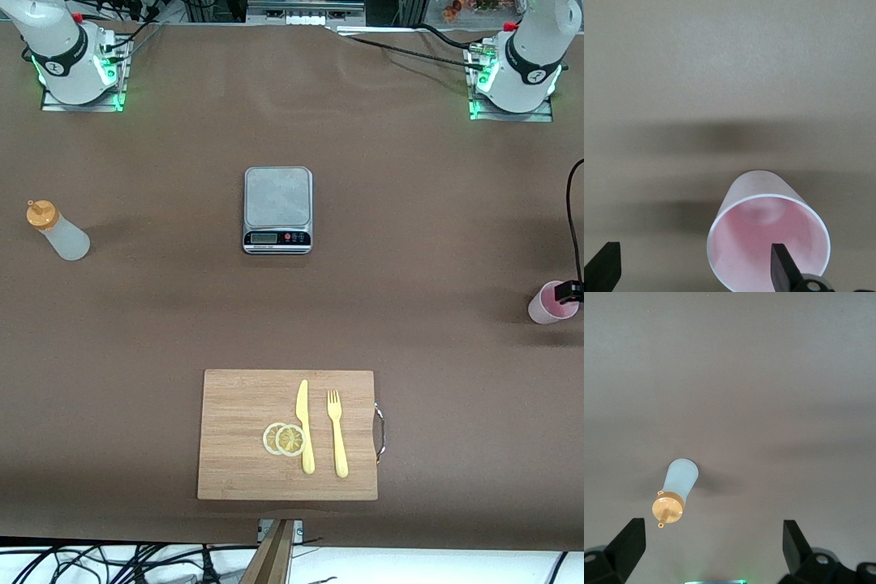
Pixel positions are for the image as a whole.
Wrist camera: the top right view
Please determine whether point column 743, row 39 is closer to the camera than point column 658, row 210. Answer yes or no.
Yes
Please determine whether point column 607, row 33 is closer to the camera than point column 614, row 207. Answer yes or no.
Yes
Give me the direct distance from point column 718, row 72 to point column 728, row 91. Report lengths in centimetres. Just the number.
1.7
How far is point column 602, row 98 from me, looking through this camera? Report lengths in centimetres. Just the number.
22.1
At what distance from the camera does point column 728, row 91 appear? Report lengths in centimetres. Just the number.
21.7
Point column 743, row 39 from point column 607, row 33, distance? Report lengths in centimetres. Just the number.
11.5
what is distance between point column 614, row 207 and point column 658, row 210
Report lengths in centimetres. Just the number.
4.5
